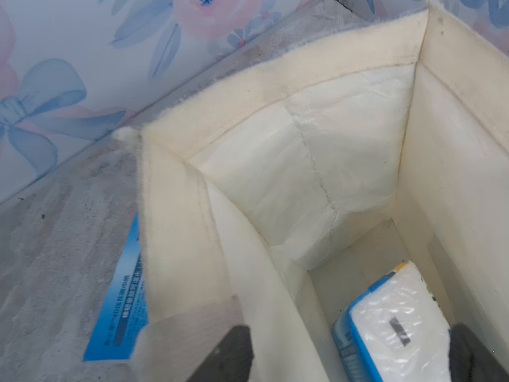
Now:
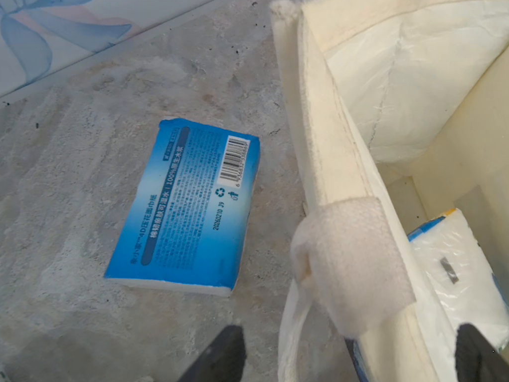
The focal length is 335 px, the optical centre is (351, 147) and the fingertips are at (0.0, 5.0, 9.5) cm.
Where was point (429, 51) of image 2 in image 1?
[333, 120]
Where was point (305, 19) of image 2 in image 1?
[146, 141]
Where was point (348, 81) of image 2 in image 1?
[246, 166]
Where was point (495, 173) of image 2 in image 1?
[436, 223]
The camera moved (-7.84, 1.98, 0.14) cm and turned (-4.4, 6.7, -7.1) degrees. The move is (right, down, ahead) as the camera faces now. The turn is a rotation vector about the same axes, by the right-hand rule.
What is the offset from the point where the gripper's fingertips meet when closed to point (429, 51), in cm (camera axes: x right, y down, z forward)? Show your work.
In image 1: (333, 120)
Lens distortion: small
Corrected for the turn = (333, 120) rotated by (4.4, -6.7, 7.1) degrees = (298, 89)
Parallax in x = 298 - 429 = -131 px
Pixels from centre = 298 - 351 = -53 px
Depth = (focal length * move right - pixels from centre * move ahead) / parallax = (335 * (-7.84) - (-53) * 0.14) / (-131) = (-2626.4 - (-7.42)) / (-131) = -2618.98 / (-131) = 20.0 cm
Right of the camera: about 4.7 cm
Down from the camera: about -5.3 cm
From the fingertips = (right, down, depth) - fingertips = (4.7, -5.3, 20.0) - (0.0, 5.0, 9.5) = (4.7, -10.3, 10.5) cm
Is that point where the fingertips would close? no
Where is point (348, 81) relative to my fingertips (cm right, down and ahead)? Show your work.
In image 1: (246, 166)
Lens distortion: small
Corrected for the turn = (246, 166) rotated by (4.4, -6.7, 7.1) degrees = (201, 124)
Parallax in x = 201 - 348 = -147 px
Pixels from centre = 201 - 351 = -150 px
Depth = (focal length * move right - pixels from centre * move ahead) / parallax = (335 * (-7.84) - (-150) * 0.14) / (-147) = (-2626.4 - (-21)) / (-147) = -2605.4 / (-147) = 17.7 cm
Right of the camera: about -0.2 cm
Down from the camera: about -3.2 cm
From the fingertips = (right, down, depth) - fingertips = (-0.2, -3.2, 17.7) - (0.0, 5.0, 9.5) = (-0.2, -8.2, 8.2) cm
Is that point where the fingertips would close? no
